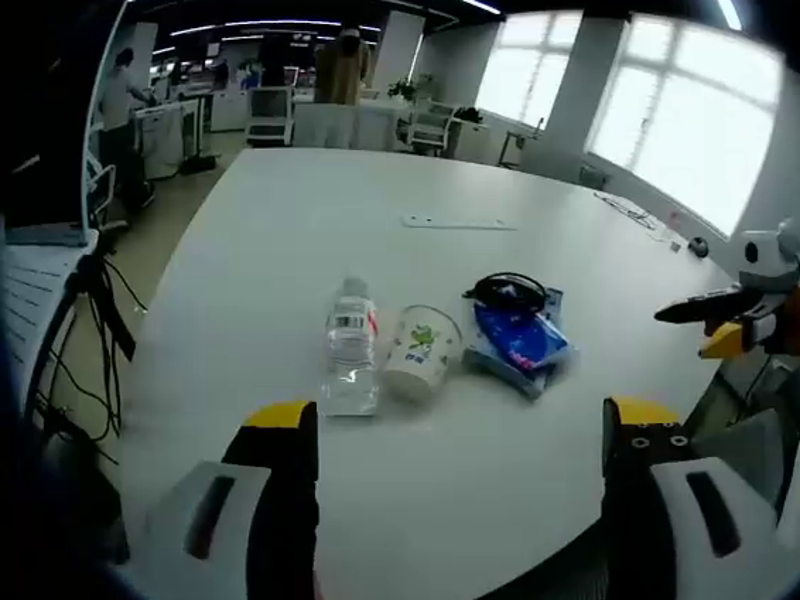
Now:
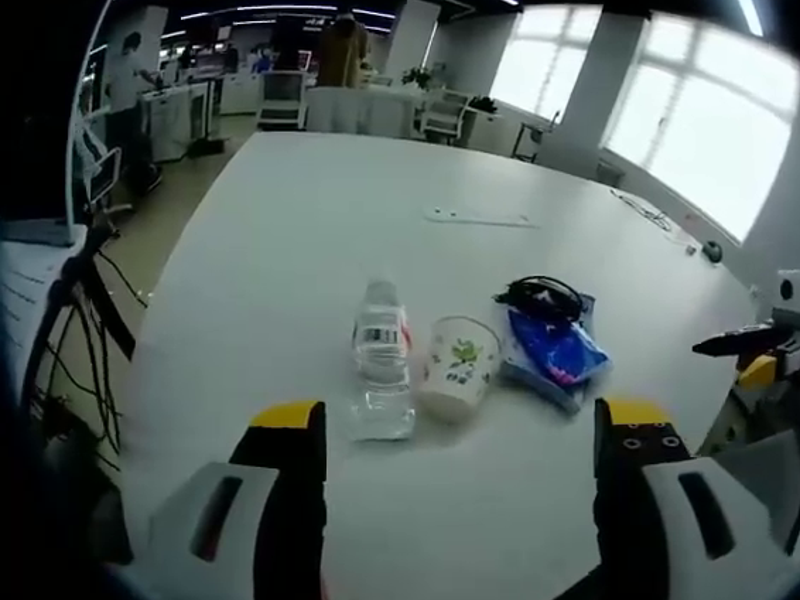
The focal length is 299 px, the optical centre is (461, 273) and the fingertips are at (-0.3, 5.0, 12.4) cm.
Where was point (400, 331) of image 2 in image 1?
[366, 319]
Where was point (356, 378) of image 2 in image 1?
[328, 362]
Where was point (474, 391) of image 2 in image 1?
[432, 370]
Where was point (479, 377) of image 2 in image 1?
[437, 358]
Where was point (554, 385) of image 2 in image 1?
[516, 370]
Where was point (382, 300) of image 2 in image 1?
[353, 294]
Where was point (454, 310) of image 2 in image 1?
[417, 301]
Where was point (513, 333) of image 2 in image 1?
[478, 324]
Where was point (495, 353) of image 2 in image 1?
[454, 338]
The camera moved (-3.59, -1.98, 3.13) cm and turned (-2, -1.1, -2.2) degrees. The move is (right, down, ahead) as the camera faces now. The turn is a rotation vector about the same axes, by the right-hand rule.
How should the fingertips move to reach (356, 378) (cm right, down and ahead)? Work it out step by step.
In image 1: (328, 362)
Lens distortion: large, but it has little effect on this depth
Corrected for the turn = (328, 362) rotated by (2, 1.1, 2.2) degrees = (333, 345)
Parallax in y = 345 - 378 = -33 px
Pixels from centre = 345 - 273 = 72 px
Depth = (focal length · move down - pixels from centre · move ahead) / parallax = (299 · (-1.98) - 72 · 3.13) / (-33) = (-592.02 - 225.36) / (-33) = -817.38 / (-33) = 24.8 cm
Right of the camera ≈ -9.6 cm
Down from the camera ≈ 9.5 cm
From the fingertips = (right, down, depth) - fingertips = (-9.6, 9.5, 24.8) - (-0.3, 5.0, 12.4) = (-9.3, 4.5, 12.4) cm
Between the fingers? no
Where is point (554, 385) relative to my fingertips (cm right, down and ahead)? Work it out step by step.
In image 1: (516, 370)
Lens distortion: too large to triangulate
Estimated depth ≈ 28.4 cm
Right of the camera ≈ 9.6 cm
Down from the camera ≈ 11.6 cm
From the fingertips = (right, down, depth) - fingertips = (9.6, 11.6, 28.4) - (-0.3, 5.0, 12.4) = (9.9, 6.6, 16.0) cm
Between the fingers? no
